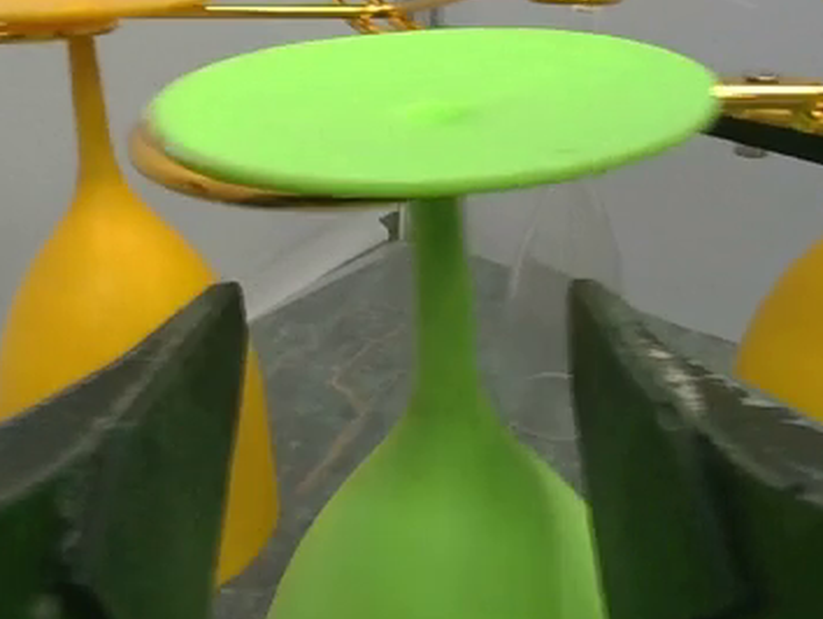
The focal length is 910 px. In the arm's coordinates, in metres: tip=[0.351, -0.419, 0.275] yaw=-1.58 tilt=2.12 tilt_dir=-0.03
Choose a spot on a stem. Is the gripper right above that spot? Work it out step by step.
Stem: at (94, 143)
Going straight down, the gripper lands at: (406, 299)
Offset right in the picture ≈ -0.087 m
Offset up in the picture ≈ 0.104 m
Picture right, in the arm's axes = (cos(yaw), sin(yaw)) = (cos(-1.58), sin(-1.58)) = (-0.009, -1.000)
Picture up, in the arm's axes = (-sin(yaw), cos(yaw)) = (1.000, -0.009)
Move = offset right * picture right + offset up * picture up = -0.087 * (-0.009, -1.000) + 0.104 * (1.000, -0.009) = (0.105, 0.086) m
New position = tip + move = (0.351, -0.419) + (0.105, 0.086) = (0.456, -0.333) m
Distance to move = sqrt(0.105^2 + 0.086^2) = 0.136 m
Lined up (within 0.02 m)? 0.136 >= 0.02, so no
